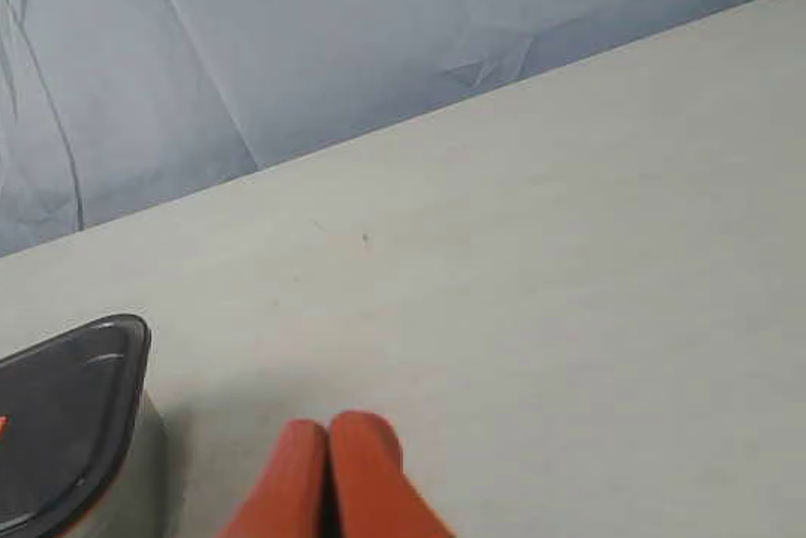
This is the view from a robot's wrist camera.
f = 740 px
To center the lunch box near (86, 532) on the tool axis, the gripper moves 10.1 centimetres to the left and 13.9 centimetres down.
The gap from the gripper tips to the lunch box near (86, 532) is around 23.3 centimetres.
